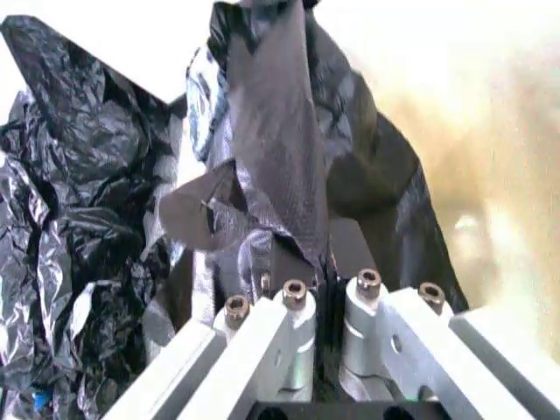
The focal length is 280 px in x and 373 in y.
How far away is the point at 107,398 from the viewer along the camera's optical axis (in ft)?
2.047

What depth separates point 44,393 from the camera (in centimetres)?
68.0

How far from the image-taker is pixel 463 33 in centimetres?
38.0

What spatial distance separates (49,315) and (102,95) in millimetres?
398

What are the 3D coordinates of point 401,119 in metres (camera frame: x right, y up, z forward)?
(0.181, 0.103, 0.414)

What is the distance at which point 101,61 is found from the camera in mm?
664

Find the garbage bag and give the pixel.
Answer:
(262, 149)

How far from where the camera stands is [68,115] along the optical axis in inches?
25.65

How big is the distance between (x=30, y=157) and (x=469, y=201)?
882mm

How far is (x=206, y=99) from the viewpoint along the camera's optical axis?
7.52 inches

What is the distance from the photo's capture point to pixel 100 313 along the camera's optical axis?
63.1 cm

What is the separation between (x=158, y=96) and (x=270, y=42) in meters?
0.663

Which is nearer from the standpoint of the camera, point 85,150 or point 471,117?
point 471,117

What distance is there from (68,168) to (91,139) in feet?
0.236

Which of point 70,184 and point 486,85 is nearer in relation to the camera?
point 486,85

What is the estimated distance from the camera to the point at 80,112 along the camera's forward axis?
658 mm

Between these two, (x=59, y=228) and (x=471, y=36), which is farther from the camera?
(x=59, y=228)

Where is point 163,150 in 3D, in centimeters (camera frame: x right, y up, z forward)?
(-31.1, 12.6, 76.7)
